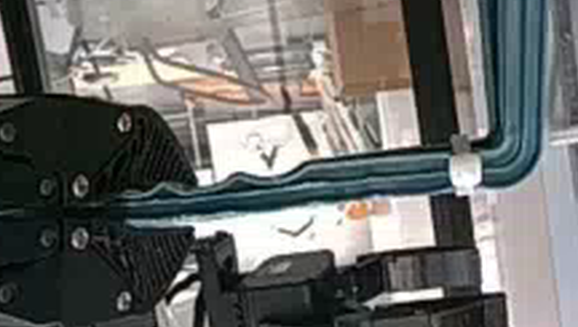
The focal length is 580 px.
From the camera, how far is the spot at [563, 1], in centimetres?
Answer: about 56.7cm
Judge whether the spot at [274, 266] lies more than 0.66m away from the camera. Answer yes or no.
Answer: no
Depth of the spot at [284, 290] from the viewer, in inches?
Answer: about 12.8in
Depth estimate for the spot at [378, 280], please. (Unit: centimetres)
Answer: about 35.9cm
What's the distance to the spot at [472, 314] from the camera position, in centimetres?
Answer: about 28.5cm
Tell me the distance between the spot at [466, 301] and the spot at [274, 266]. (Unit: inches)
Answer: about 5.2in
